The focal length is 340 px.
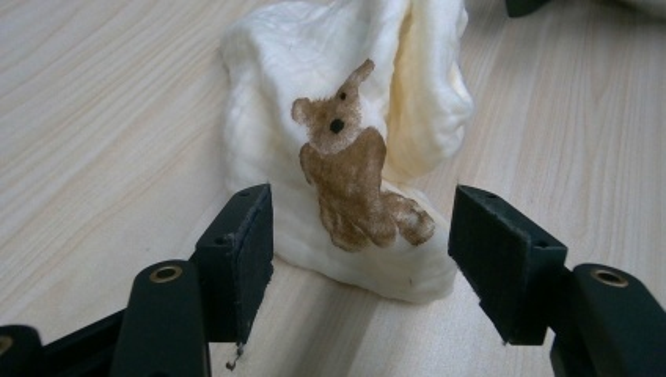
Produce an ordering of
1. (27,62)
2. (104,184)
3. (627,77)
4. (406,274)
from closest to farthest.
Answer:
(406,274) → (104,184) → (27,62) → (627,77)

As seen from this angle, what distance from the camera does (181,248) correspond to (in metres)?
0.139

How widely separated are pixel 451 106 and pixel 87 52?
7.63 inches

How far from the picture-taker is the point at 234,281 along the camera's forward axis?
0.223 ft

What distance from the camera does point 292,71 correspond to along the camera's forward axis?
0.151 metres

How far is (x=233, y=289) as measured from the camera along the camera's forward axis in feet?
0.224

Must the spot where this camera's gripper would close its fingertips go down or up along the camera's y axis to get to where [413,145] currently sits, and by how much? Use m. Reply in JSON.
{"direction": "up", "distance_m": 0.024}

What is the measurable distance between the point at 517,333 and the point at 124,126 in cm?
17.9

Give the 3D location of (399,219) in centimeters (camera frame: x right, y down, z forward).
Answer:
(2.2, 1.0, 11.0)

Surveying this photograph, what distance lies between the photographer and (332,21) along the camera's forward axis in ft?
0.539

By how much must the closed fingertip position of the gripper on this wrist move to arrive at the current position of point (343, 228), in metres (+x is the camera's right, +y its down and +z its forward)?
(-0.006, 0.009, 0.014)

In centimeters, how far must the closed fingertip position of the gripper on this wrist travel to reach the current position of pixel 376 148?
2.5

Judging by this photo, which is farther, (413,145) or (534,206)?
(534,206)

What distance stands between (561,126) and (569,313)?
0.171m

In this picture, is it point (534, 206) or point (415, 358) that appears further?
point (534, 206)

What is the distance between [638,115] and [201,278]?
265 mm

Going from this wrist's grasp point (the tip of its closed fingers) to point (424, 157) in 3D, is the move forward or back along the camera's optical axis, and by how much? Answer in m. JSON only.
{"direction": "forward", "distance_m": 0.027}

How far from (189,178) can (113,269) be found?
47 mm

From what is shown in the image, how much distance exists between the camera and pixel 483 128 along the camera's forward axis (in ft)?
0.621

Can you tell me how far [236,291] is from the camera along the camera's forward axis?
0.225ft

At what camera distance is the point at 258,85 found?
0.502ft

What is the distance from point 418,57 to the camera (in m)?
0.136

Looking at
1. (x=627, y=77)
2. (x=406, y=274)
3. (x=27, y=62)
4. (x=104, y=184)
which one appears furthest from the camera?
(x=627, y=77)

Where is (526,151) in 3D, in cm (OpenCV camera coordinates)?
(10.7, -2.0, 18.5)

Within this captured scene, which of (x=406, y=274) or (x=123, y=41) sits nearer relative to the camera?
(x=406, y=274)

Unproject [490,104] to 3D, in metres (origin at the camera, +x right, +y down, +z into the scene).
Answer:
(0.094, -0.049, 0.199)

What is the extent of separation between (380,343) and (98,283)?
0.362 feet
